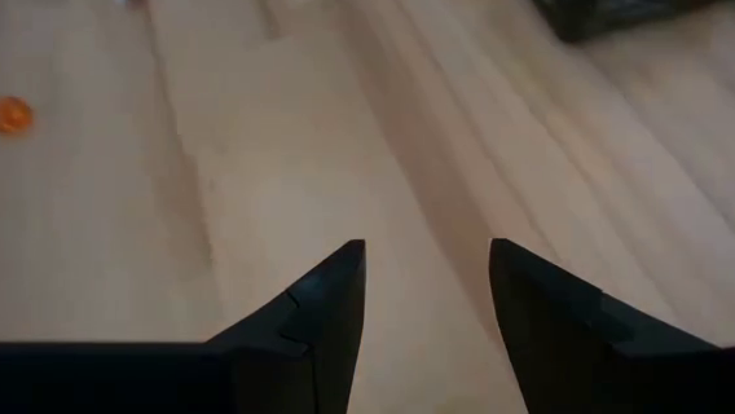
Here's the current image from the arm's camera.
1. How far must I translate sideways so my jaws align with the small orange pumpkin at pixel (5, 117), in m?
left by 0.242 m
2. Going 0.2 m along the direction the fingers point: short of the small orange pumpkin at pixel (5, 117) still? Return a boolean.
false
